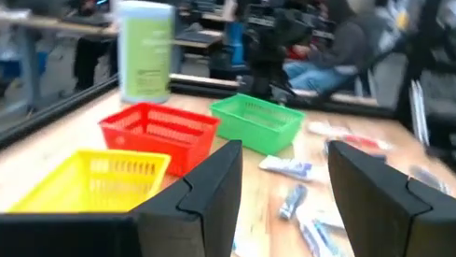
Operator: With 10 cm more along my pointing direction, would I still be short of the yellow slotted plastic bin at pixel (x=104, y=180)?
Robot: yes
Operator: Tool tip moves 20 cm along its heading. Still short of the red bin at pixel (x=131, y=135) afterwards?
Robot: yes
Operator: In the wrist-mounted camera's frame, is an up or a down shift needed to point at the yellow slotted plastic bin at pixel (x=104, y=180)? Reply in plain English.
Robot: Aiming the end effector at the yellow slotted plastic bin at pixel (x=104, y=180) requires, in the camera image, a move down.
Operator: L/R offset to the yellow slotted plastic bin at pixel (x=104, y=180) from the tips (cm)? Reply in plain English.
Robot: The left-right offset of the yellow slotted plastic bin at pixel (x=104, y=180) with respect to the end effector is 19.1 cm to the left.
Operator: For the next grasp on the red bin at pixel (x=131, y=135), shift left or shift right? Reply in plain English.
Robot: The lateral correction needed for the red bin at pixel (x=131, y=135) is to the left.
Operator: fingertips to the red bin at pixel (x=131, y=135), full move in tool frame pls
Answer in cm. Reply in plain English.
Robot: In the end effector's own frame, reaching the red bin at pixel (x=131, y=135) takes a move of 19.0 cm to the left, 12.9 cm down and 28.3 cm forward.
